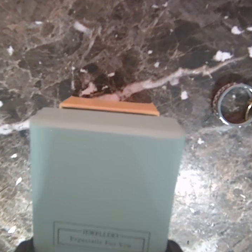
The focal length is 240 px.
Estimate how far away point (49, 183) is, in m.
0.083
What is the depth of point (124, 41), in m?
0.132
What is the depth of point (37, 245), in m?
0.089
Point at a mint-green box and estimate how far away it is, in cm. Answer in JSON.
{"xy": [104, 183], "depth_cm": 8.1}
